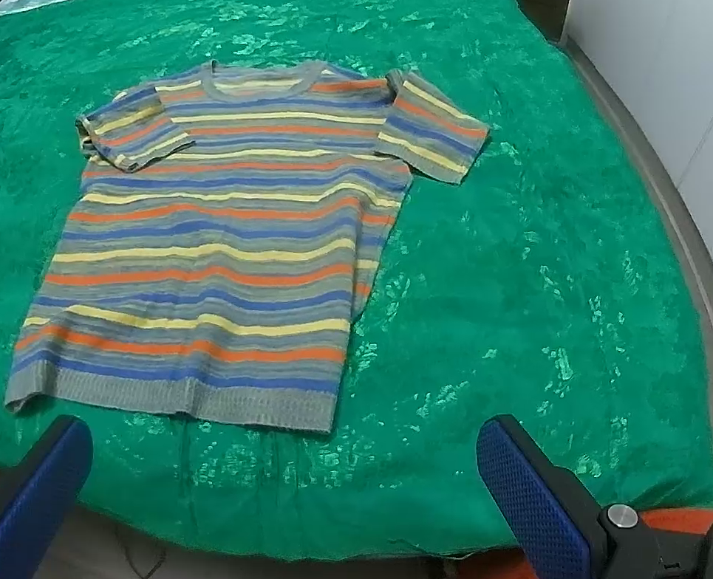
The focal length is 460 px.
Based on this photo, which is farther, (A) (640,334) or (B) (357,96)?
(B) (357,96)

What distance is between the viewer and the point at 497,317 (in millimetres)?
387

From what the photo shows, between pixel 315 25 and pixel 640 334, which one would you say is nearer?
pixel 640 334

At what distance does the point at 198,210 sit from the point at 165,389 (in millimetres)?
191

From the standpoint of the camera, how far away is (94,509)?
304 millimetres

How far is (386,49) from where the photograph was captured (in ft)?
2.193

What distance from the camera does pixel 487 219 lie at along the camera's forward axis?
17.77 inches

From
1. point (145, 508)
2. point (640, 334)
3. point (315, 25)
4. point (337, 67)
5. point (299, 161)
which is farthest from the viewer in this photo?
point (315, 25)

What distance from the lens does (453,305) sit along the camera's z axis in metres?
0.393

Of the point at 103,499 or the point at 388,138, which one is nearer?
the point at 103,499

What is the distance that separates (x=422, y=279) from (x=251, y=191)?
194 mm

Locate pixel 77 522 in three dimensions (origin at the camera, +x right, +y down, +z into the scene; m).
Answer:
(-0.490, 0.436, 0.637)

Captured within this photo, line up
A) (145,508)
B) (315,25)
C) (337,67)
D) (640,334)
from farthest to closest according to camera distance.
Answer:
(315,25) → (337,67) → (640,334) → (145,508)

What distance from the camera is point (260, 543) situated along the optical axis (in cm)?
29.7

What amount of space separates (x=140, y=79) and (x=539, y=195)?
0.604 m

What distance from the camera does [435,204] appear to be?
0.463 metres

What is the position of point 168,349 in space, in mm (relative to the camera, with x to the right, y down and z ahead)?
(-149, 49, 341)

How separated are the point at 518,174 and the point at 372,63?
30.3cm

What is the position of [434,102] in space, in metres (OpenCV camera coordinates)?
(0.102, -0.227, 0.523)

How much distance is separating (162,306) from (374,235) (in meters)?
0.204

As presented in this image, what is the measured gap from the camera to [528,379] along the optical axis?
1.142 ft

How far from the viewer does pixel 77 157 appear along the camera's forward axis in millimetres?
491

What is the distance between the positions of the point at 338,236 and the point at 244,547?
0.275 m
